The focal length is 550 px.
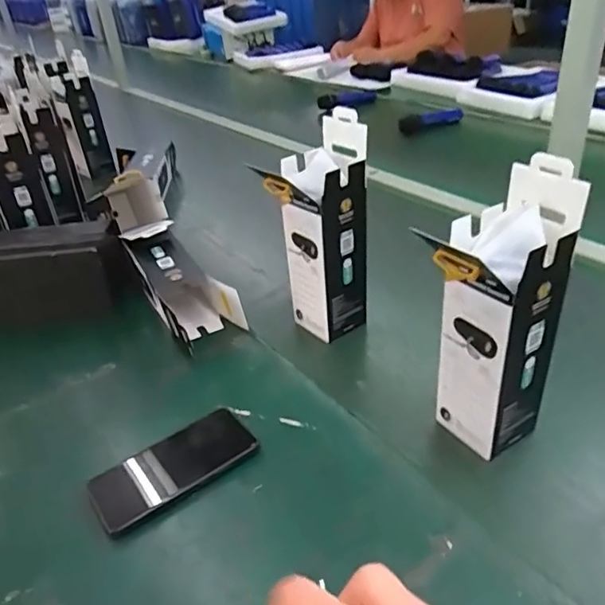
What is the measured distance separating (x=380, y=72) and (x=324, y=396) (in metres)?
1.872

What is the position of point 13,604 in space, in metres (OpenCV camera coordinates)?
(-0.243, 0.255, 0.463)

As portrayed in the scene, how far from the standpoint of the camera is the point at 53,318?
82.3 cm

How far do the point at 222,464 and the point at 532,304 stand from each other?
33.1 cm

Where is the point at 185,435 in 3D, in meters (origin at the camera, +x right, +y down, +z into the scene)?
(-0.126, 0.143, 0.592)

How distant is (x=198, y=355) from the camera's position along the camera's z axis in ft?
2.377

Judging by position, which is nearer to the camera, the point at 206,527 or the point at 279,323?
the point at 206,527

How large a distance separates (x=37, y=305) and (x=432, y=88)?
170.0 centimetres

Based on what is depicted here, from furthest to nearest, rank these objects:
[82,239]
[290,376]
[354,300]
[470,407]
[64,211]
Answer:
[64,211]
[82,239]
[354,300]
[290,376]
[470,407]

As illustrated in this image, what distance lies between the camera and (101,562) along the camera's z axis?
0.492 meters

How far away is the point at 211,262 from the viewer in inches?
43.84

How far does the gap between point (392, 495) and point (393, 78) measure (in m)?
1.892

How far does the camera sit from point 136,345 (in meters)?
0.756

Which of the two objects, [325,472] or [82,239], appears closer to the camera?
[325,472]

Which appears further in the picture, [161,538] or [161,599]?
[161,538]

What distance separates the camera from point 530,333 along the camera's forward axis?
49.3 cm

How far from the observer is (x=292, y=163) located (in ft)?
2.295

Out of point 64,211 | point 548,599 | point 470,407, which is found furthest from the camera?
point 64,211

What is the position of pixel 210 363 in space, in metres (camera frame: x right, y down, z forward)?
(-0.119, 0.079, 0.711)

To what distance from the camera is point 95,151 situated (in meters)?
1.438

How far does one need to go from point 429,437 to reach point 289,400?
0.547 feet

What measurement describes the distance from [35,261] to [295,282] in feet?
1.276

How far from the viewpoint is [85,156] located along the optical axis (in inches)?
55.77
